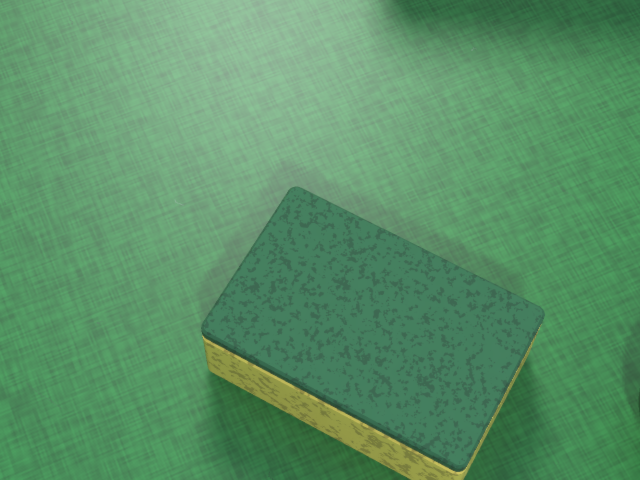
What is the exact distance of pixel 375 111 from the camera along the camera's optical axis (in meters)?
0.563

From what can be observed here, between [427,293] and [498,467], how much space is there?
2.86 inches

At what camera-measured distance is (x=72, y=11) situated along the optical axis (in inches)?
23.00

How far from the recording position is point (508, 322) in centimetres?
47.7

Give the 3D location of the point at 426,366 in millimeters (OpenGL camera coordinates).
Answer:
(38, -45, -468)

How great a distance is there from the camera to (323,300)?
1.572ft

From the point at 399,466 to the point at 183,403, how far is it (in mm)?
86

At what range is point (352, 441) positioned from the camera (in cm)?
48.8

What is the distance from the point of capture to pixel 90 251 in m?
0.532

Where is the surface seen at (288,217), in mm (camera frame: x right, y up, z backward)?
(-12, 8, -494)

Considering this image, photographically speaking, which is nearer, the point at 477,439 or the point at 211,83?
the point at 477,439

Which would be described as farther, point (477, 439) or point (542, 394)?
point (542, 394)

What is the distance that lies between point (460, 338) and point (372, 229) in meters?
0.054

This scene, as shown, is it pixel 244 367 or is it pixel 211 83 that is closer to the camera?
pixel 244 367

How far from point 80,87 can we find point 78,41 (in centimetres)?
2.4

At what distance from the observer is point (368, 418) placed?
0.460 metres

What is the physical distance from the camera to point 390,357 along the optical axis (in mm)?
470
